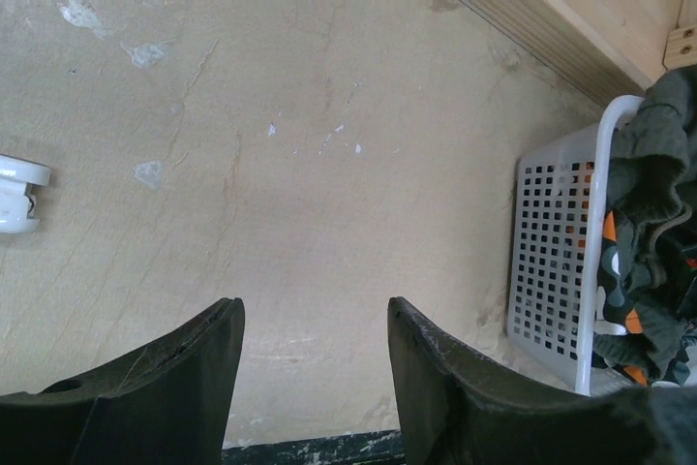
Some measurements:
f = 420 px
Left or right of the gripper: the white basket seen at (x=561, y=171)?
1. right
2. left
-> 1.
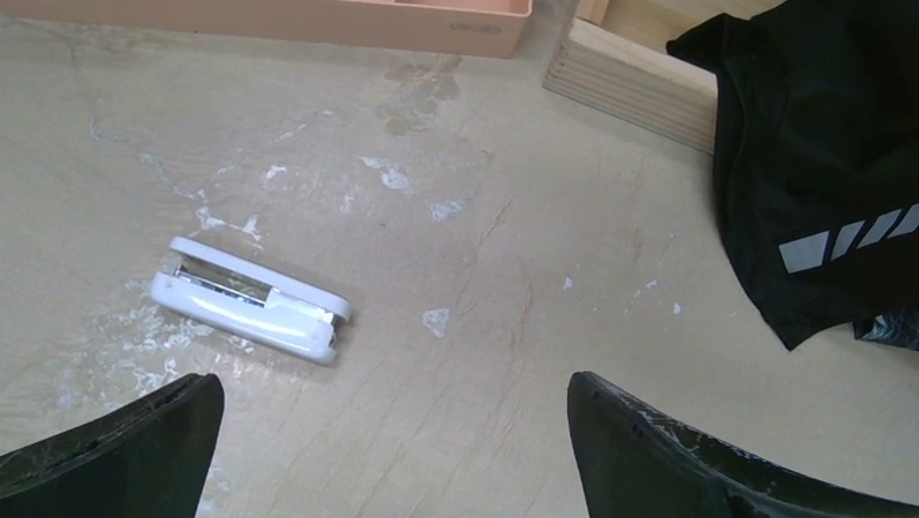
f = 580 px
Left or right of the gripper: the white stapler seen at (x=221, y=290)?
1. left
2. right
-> 1.
